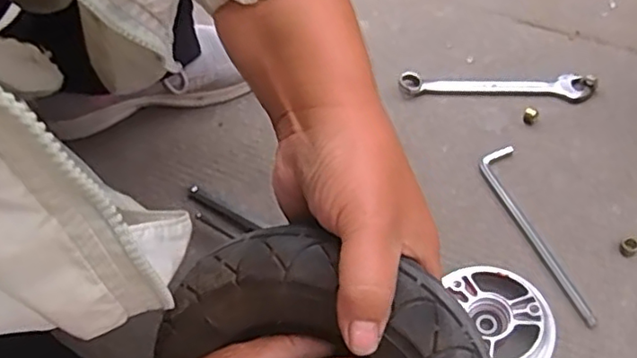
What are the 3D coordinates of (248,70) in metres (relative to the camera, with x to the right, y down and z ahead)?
(-0.033, -0.052, 0.311)

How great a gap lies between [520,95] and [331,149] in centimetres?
40.6

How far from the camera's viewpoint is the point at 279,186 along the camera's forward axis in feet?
0.99

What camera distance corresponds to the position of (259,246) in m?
0.28

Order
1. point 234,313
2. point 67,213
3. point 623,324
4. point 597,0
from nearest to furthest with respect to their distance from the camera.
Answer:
point 67,213, point 234,313, point 623,324, point 597,0

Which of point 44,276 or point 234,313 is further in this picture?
point 234,313

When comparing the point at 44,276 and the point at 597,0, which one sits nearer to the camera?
the point at 44,276

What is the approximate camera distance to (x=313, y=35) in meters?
0.29

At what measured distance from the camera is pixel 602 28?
2.194 feet

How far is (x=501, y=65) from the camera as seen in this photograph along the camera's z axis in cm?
64.6

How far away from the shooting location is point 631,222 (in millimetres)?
504

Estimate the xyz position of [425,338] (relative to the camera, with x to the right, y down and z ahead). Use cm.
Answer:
(4.8, 7.1, 25.3)

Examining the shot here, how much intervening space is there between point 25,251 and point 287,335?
0.15 m

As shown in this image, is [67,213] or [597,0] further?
[597,0]

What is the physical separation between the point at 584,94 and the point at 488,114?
0.10 metres

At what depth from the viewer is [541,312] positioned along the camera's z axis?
0.44 m

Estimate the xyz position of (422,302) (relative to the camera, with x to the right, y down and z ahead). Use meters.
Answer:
(0.047, 0.056, 0.259)

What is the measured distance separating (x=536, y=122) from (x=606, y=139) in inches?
2.71

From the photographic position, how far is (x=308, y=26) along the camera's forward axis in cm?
28.7

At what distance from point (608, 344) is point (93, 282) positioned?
0.40 metres

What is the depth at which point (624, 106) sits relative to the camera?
23.08 inches

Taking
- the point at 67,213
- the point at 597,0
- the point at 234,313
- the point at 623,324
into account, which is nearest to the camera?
the point at 67,213

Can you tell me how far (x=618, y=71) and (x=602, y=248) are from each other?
225 millimetres
